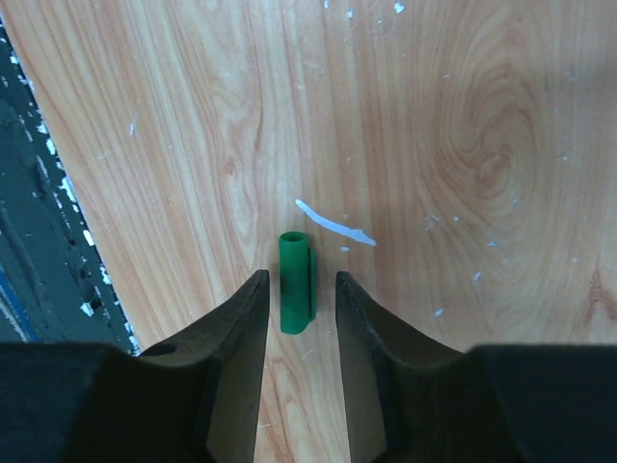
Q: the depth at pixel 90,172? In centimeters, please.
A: 15.4 cm
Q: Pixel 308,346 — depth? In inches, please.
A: 6.6 in
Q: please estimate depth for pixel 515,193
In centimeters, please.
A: 12.5 cm
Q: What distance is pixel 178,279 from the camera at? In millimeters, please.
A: 168 mm
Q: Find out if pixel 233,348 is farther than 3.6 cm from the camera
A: Yep
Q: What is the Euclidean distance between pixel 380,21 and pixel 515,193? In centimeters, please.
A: 7.1 cm
